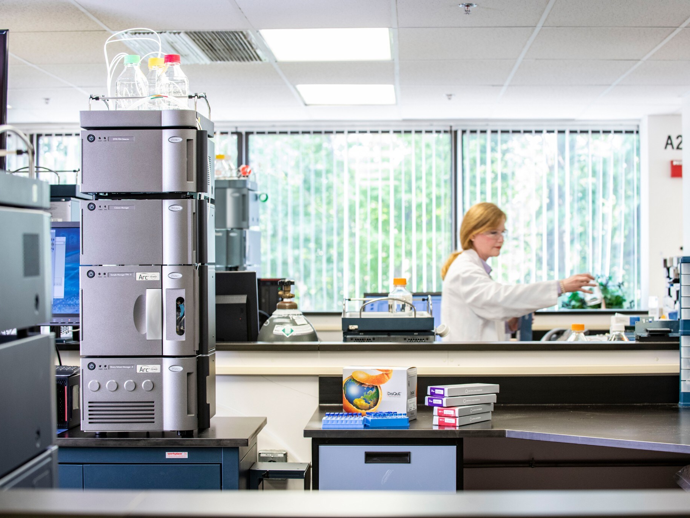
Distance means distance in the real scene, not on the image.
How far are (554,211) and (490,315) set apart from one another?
3.06m

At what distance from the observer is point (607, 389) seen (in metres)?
2.25

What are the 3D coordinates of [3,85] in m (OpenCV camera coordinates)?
(-1.10, -0.56, 2.09)

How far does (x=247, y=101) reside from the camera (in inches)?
190

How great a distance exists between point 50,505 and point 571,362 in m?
2.02

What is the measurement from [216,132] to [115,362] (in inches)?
161

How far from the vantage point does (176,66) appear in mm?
2080

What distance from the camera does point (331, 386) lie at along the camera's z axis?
7.54 ft

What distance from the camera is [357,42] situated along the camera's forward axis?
3.58 meters

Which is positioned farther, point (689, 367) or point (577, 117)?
point (577, 117)

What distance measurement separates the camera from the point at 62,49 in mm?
3704

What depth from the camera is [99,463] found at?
6.10ft

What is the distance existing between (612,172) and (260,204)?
3.02 meters

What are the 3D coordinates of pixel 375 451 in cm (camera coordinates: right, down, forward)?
(9, 57, 189)

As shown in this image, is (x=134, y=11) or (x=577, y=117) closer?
(x=134, y=11)

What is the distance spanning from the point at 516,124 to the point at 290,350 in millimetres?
3825

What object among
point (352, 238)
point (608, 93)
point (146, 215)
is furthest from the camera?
point (352, 238)

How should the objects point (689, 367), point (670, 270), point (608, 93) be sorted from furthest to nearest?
1. point (608, 93)
2. point (670, 270)
3. point (689, 367)

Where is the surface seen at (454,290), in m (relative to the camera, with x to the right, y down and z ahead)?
(0.47, 0.13, 2.76)

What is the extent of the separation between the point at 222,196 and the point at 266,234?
0.92 metres

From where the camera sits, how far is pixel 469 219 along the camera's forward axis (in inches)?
111

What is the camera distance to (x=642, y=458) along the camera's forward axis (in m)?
2.38

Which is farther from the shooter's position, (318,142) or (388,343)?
(318,142)
